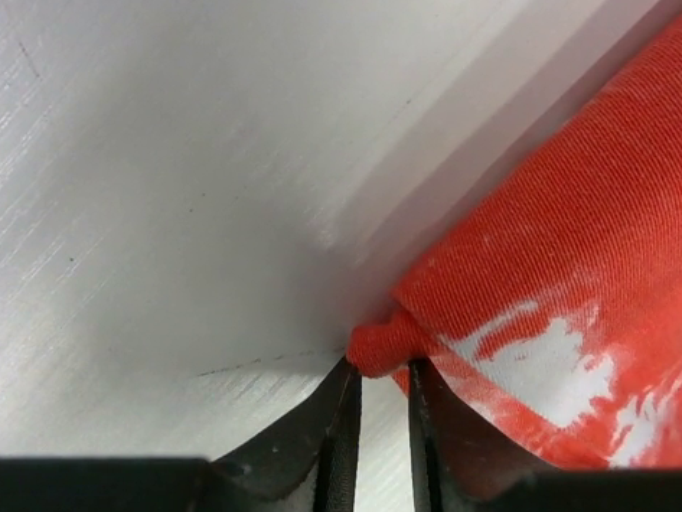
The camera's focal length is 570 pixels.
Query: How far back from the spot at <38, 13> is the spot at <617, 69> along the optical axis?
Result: 5.3 centimetres.
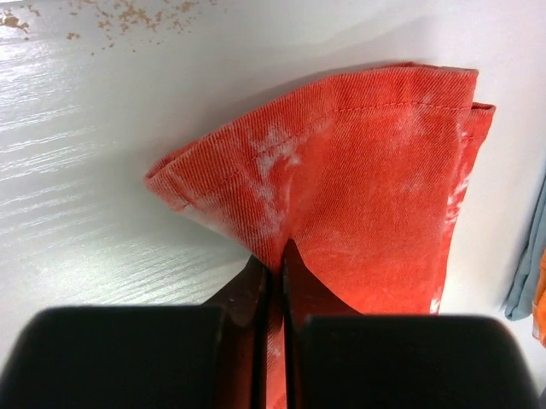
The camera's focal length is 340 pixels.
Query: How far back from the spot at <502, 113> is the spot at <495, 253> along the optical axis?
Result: 7.3 centimetres.
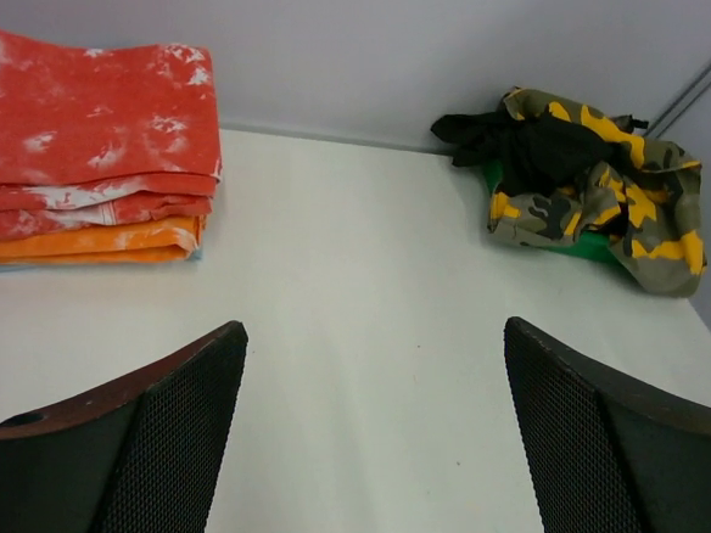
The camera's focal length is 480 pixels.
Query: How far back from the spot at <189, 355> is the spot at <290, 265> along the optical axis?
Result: 46.6 centimetres.
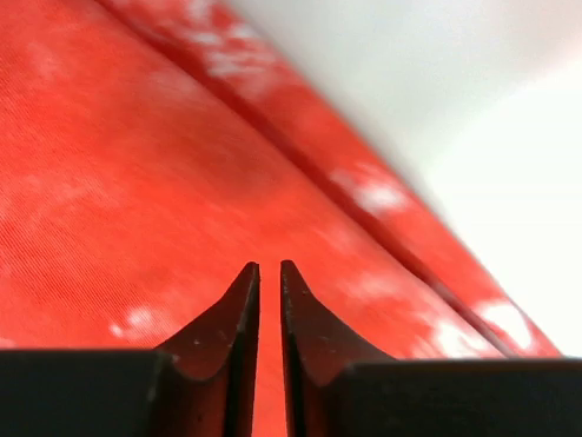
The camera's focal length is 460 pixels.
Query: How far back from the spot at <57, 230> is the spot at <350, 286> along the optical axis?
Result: 4.4 centimetres.
